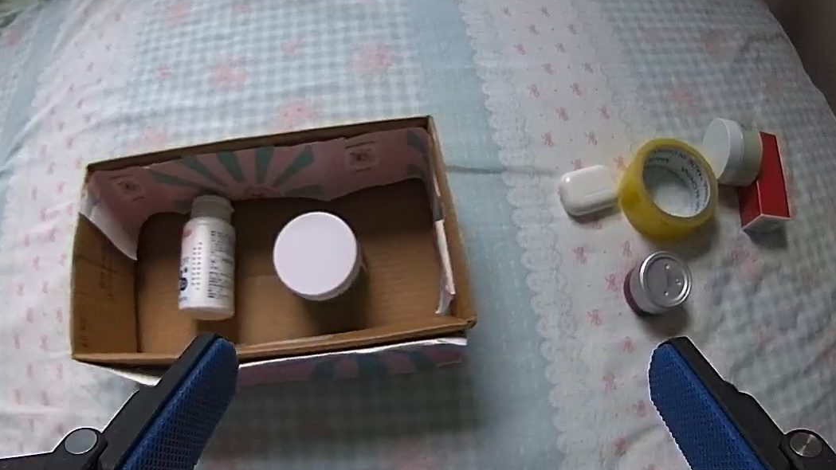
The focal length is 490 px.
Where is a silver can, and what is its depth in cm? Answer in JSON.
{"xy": [660, 281], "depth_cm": 39.7}
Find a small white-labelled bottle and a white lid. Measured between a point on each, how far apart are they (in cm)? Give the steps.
Small white-labelled bottle: at (208, 231), depth ≈ 38.8 cm
White lid: at (315, 248), depth ≈ 37.7 cm
Offset in the image plane ≈ 10.2 cm
Depth offset = 38.8 − 37.7 = 1.1 cm
Straight-line distance = √(offset in the image plane² + depth offset²) = √(10.2² + 1.1²) = 10.3 cm
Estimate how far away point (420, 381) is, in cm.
39.1
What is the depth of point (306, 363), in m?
0.325
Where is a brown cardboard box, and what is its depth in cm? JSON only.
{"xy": [412, 284], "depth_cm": 42.0}
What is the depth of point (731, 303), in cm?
42.3
